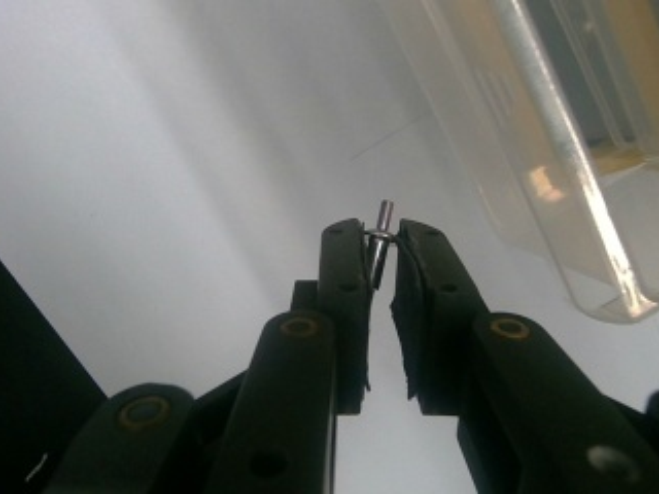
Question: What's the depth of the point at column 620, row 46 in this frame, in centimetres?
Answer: 17.1 cm

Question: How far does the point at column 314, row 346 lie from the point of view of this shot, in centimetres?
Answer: 6.9 cm

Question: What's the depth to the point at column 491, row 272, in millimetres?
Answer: 303 mm

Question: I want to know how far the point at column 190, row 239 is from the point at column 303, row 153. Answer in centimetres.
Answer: 8.8 cm

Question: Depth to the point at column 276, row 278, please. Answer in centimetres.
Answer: 29.0 cm

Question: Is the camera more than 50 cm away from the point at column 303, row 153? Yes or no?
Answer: No

